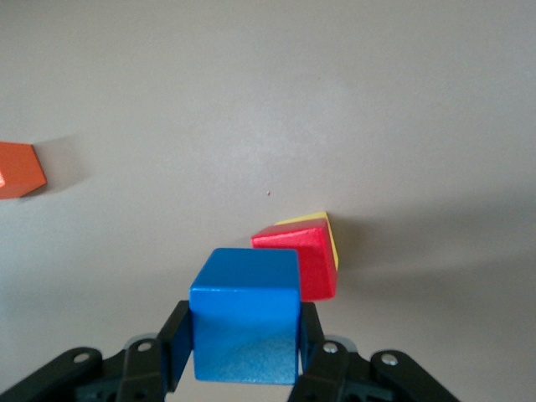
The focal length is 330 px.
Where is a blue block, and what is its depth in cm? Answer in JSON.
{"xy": [246, 314], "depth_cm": 14.3}
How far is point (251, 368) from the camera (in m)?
0.147
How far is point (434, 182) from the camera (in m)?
0.277
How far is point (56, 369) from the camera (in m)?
0.102
